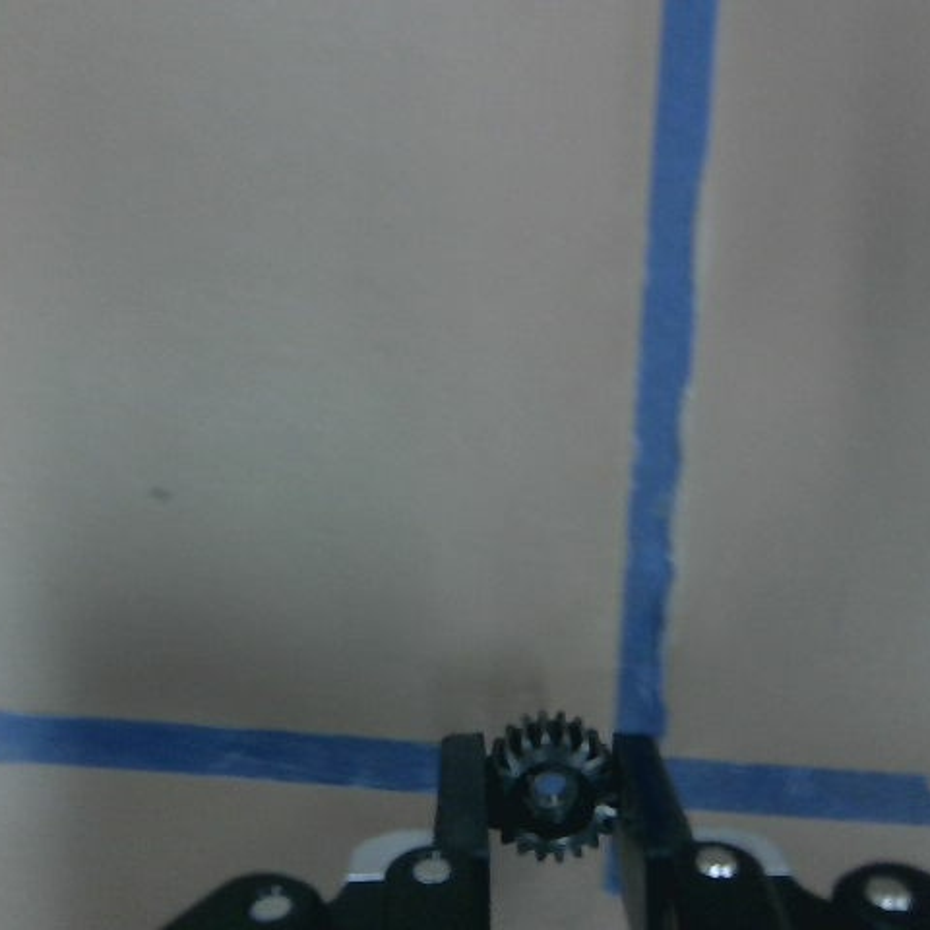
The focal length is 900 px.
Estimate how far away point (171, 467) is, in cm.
17.1
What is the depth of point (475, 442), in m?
0.169
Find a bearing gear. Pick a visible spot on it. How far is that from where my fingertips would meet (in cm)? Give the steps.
Where the fingertips would meet: pixel (547, 790), depth ≈ 16.0 cm
Bearing gear: pixel (553, 764), depth ≈ 14.7 cm
Forward = object depth − fingertip depth = 14.7 − 16.0 = -1.3 cm
Right of the fingertips ≈ 0.0 cm
Down from the fingertips ≈ -0.9 cm
Straight-line distance = √(forward² + right² + down²) = √((-1.3)² + 0.0² + (-0.9)²) = 1.6 cm
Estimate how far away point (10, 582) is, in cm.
17.3
